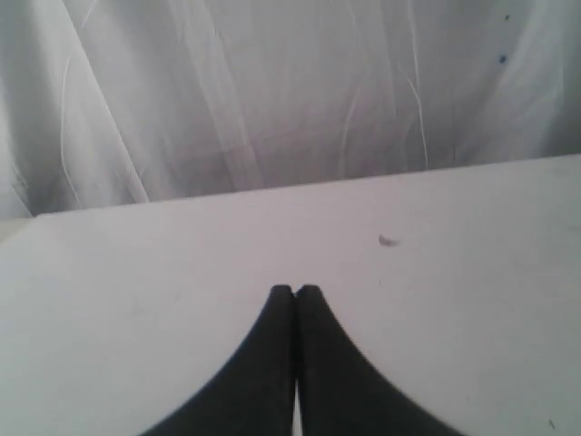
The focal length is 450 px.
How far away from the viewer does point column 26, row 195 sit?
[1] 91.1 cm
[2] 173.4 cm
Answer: 1
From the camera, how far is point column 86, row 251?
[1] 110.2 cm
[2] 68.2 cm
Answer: 2
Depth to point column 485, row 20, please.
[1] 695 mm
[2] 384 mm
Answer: 1
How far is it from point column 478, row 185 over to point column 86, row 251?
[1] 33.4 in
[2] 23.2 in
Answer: 2
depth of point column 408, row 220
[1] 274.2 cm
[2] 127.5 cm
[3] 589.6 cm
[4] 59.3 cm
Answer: 4
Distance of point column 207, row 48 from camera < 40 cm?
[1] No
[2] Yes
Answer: 1
